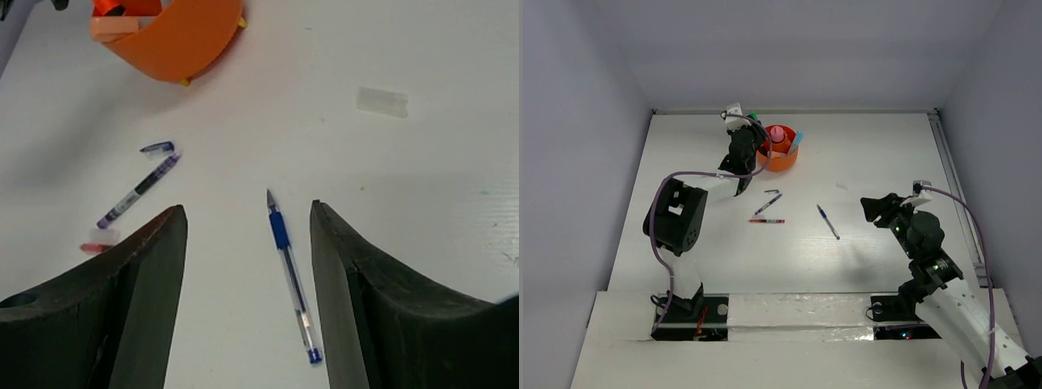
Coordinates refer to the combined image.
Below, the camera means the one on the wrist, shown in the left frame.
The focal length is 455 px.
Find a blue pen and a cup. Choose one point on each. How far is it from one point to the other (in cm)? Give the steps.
Blue pen: pixel (290, 278), depth ≈ 32.9 cm
Cup: pixel (187, 15), depth ≈ 41.9 cm
Difference in the image plane ≈ 23.8 cm
Depth difference = 41.9 - 32.9 = 9.0 cm
Distance = sqrt(difference in the image plane^2 + depth difference^2) = sqrt(23.8^2 + 9.0^2) = 25.4 cm
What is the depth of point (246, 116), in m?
0.429
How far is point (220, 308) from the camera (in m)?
0.354
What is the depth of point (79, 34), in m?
0.707
